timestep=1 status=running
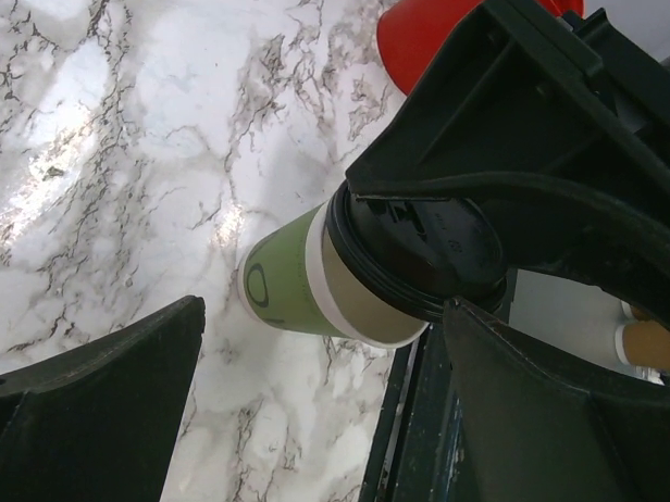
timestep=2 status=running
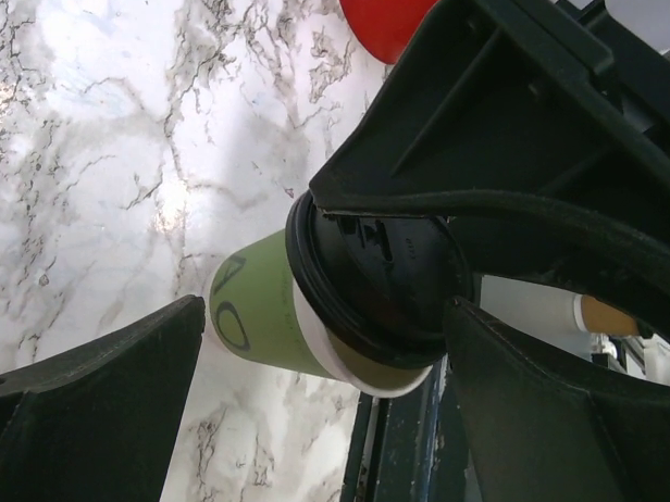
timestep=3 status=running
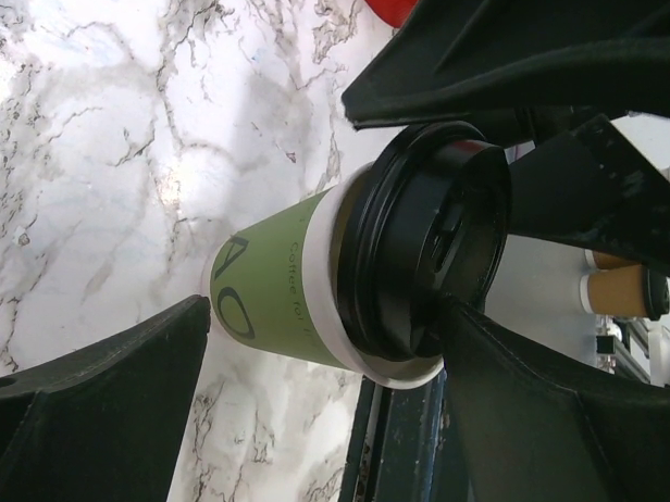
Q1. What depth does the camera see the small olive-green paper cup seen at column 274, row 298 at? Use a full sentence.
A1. From the viewpoint of this photo, the small olive-green paper cup seen at column 274, row 298 is 6.2 inches away.

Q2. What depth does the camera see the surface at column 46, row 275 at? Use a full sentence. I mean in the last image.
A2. The distance from the camera to the surface at column 46, row 275 comes out to 6.9 inches.

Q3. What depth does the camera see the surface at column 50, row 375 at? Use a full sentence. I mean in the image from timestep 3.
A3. By my estimate, the surface at column 50, row 375 is 3.2 inches from the camera.

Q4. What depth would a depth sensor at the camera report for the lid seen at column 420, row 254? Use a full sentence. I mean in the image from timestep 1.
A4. Seen from the camera, the lid seen at column 420, row 254 lies at a depth of 6.6 inches.

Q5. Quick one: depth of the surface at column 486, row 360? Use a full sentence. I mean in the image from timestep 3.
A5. The depth of the surface at column 486, row 360 is 4.0 inches.

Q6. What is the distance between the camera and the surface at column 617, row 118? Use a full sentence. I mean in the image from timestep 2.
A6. The camera is separated from the surface at column 617, row 118 by 3.1 inches.

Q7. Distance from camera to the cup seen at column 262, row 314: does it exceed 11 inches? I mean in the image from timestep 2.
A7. Nope

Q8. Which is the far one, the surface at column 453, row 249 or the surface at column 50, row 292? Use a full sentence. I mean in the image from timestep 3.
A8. As for the surface at column 453, row 249 and the surface at column 50, row 292, the farther away is the surface at column 50, row 292.

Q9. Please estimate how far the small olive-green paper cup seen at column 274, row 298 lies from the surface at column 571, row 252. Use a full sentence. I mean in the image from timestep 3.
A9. Measured in 3D, the distance from the small olive-green paper cup seen at column 274, row 298 to the surface at column 571, row 252 is 25.0 inches.

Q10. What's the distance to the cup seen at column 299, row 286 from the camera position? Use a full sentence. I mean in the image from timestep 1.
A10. The cup seen at column 299, row 286 appears at a camera distance of 8.1 inches.

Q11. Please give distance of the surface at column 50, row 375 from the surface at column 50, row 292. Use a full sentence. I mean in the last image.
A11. Measured point to point, the surface at column 50, row 375 and the surface at column 50, row 292 are 4.5 inches apart.

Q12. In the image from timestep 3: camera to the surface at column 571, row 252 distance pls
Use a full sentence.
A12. The estimated depth of the surface at column 571, row 252 from the camera is 25.9 inches.

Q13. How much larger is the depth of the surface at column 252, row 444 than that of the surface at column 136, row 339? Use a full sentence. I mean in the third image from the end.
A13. The extra depth of the surface at column 252, row 444 over the surface at column 136, row 339 is 6.6 inches.

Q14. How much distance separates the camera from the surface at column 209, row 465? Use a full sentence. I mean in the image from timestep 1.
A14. The surface at column 209, row 465 appears at a camera distance of 9.9 inches.

